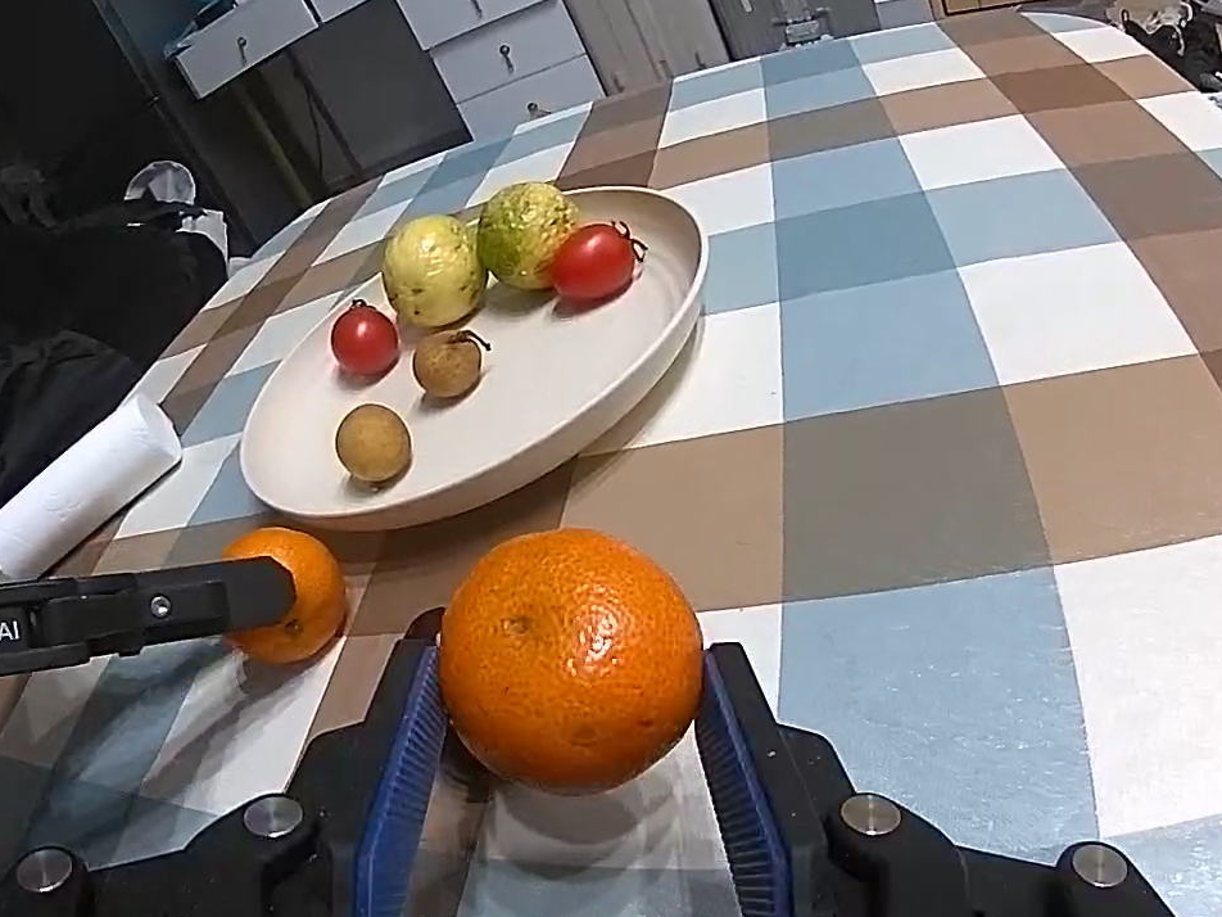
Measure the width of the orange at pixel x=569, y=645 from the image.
about 3.9 centimetres

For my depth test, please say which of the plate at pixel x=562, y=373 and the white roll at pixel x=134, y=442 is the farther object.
the white roll

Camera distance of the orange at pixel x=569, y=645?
about 10.6 centimetres

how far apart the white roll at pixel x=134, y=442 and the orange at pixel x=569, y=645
about 33.5 centimetres

